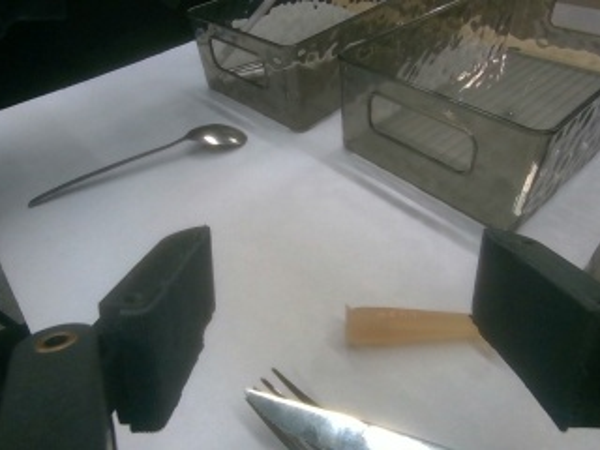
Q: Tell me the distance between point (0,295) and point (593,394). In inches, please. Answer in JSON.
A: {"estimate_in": 52.6}
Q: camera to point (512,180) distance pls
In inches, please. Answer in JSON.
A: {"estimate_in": 8.9}
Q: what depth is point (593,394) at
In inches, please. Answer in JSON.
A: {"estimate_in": 2.7}
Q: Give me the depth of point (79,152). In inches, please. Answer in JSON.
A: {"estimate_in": 14.5}
